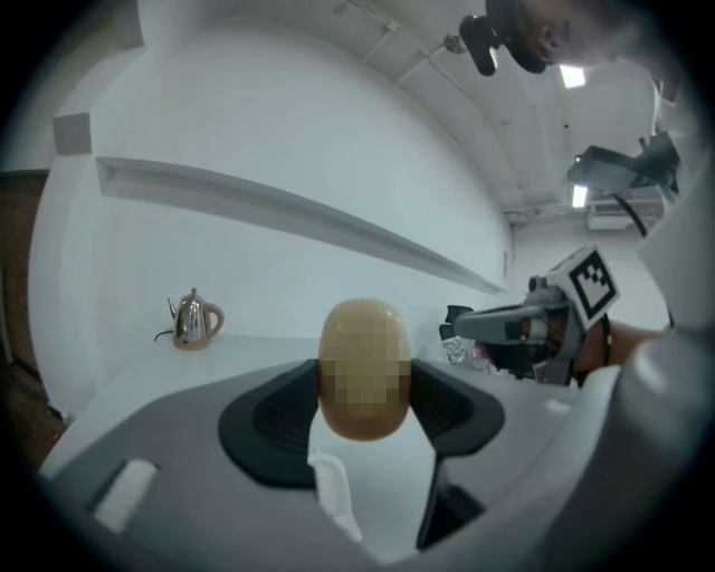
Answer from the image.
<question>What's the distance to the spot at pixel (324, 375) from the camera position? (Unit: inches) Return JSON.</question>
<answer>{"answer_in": 3.4}</answer>
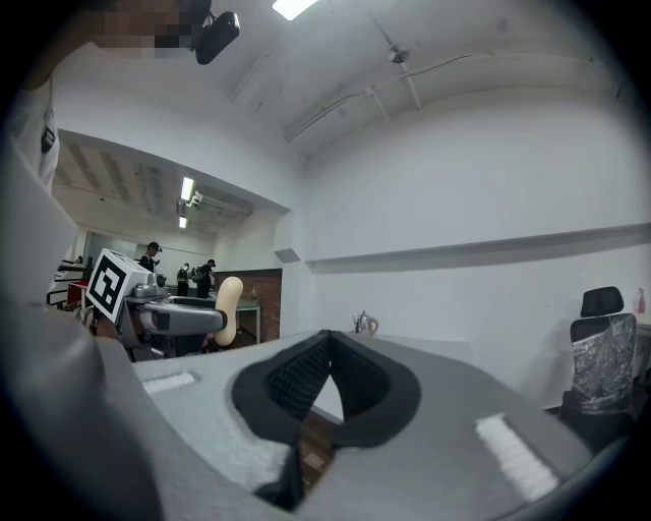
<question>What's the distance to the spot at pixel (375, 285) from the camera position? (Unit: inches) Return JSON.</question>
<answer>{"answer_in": 52.9}</answer>
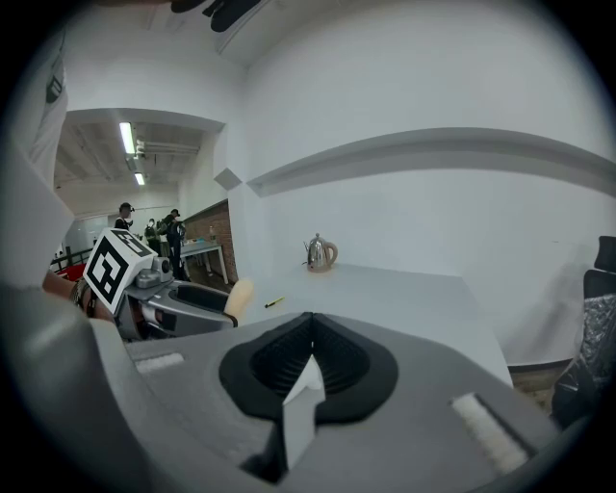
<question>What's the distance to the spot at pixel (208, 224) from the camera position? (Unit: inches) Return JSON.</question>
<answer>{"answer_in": 103.9}</answer>
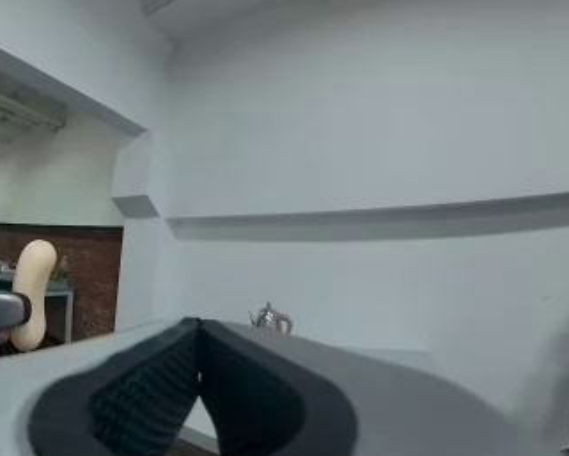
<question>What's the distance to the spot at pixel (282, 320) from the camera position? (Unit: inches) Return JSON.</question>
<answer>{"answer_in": 56.3}</answer>
